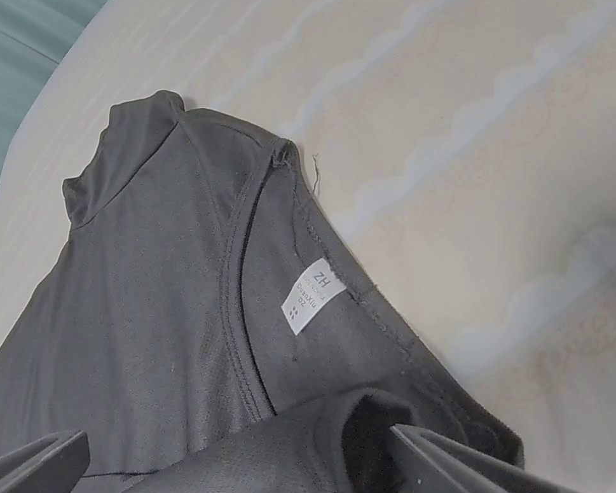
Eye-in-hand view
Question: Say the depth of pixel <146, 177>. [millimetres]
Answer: The depth is 245mm.

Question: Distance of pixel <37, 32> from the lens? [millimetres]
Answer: It's 996mm away.

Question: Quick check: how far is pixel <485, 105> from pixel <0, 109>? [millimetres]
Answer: Close to 2040mm.

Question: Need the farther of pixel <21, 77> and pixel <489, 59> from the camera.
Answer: Looks like pixel <21, 77>.

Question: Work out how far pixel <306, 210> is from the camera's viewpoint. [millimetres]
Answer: About 165mm from the camera.

